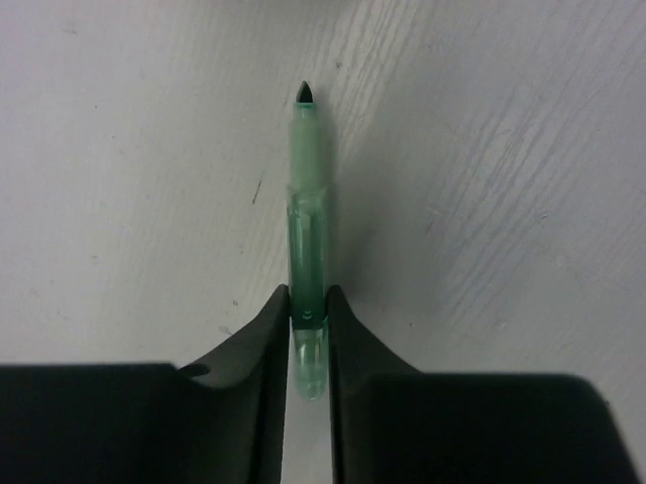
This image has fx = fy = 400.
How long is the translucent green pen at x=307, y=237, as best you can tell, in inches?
4.7 in

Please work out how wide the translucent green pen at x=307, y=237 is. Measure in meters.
0.014 m

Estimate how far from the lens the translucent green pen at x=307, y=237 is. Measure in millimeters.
136 mm

